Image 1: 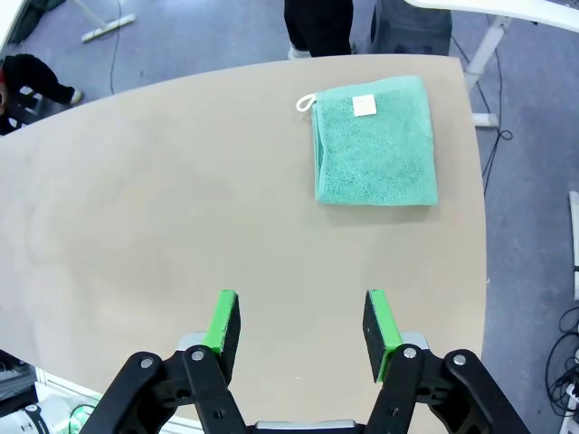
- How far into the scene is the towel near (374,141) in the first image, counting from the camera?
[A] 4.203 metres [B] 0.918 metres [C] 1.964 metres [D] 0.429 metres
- D
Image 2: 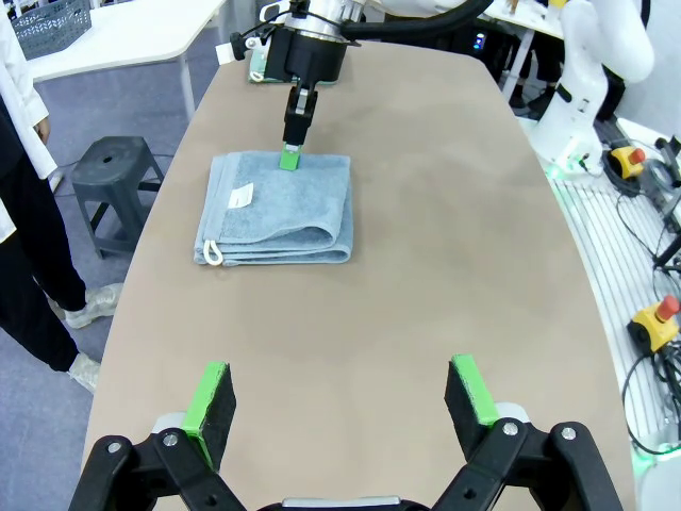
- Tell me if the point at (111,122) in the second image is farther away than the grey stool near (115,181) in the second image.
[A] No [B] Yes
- B
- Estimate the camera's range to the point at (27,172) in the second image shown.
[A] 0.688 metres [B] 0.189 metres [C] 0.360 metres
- A
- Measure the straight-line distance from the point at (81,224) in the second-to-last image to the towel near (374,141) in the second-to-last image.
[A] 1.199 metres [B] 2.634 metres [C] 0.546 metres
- C
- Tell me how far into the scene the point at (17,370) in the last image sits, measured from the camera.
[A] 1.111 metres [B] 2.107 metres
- A
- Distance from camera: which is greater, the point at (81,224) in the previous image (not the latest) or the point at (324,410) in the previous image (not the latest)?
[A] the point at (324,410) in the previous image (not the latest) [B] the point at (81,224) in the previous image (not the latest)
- B
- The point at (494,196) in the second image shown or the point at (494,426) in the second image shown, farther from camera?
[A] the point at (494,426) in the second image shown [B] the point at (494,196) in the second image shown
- B
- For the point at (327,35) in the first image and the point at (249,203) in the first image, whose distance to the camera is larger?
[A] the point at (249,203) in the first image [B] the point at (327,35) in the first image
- B
